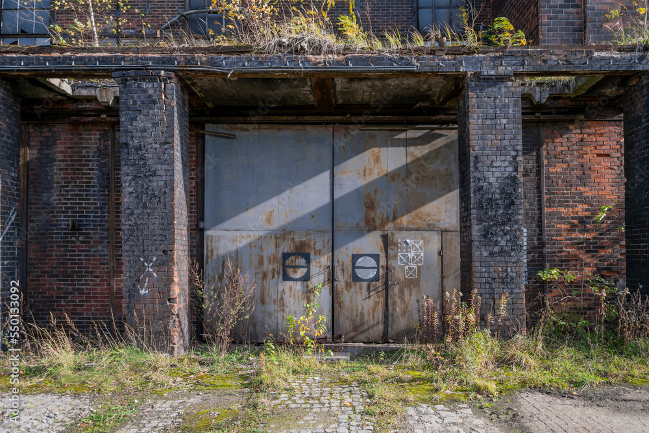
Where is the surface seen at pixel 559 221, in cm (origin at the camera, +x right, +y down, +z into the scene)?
(416, 9, 716)

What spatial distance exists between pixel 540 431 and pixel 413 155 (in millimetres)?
4757

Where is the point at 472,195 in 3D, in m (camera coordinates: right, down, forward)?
(2.11, -0.30, 5.75)

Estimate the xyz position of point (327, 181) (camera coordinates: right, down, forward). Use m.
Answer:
(0.05, -0.64, 7.36)

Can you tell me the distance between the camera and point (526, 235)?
23.4 ft

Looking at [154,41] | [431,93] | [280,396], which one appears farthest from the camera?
[154,41]

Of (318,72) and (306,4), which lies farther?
(306,4)

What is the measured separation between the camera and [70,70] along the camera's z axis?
5.73 metres

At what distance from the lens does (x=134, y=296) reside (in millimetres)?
5629

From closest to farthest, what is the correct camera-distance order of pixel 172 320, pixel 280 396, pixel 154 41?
pixel 280 396 < pixel 172 320 < pixel 154 41

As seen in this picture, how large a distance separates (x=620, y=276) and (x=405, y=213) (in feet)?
12.8

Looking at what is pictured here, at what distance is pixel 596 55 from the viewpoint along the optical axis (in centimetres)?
580

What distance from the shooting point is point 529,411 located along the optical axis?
4.24 m

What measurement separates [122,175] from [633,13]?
889 cm

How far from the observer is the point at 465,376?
4.88 m

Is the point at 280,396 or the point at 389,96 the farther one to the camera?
the point at 389,96

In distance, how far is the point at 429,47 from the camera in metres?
5.81

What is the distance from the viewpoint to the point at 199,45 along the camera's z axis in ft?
19.8

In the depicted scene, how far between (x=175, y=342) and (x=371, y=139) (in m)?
4.67

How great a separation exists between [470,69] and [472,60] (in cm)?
14

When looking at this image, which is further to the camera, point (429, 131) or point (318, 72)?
point (429, 131)

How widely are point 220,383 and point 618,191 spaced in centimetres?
727

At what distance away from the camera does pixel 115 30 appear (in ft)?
27.8
